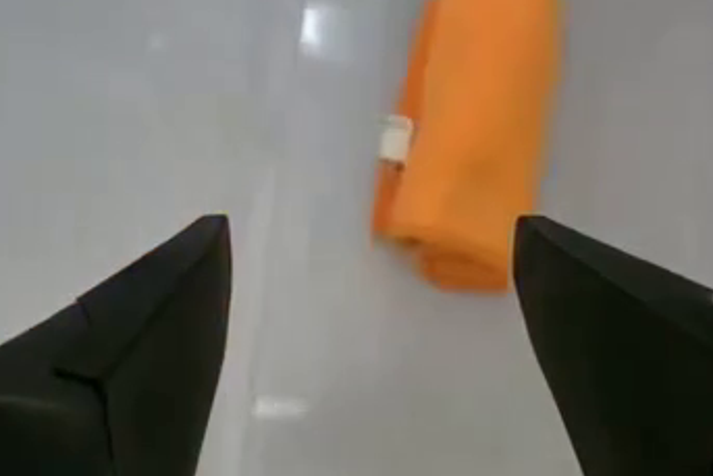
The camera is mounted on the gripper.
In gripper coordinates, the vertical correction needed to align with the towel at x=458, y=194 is 5.5 centimetres down.
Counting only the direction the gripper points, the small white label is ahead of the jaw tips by 18.0 centimetres.
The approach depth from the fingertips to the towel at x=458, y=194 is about 14.7 centimetres.
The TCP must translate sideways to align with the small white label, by 2.6 centimetres to the right.
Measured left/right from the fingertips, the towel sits 4.7 centimetres to the right.
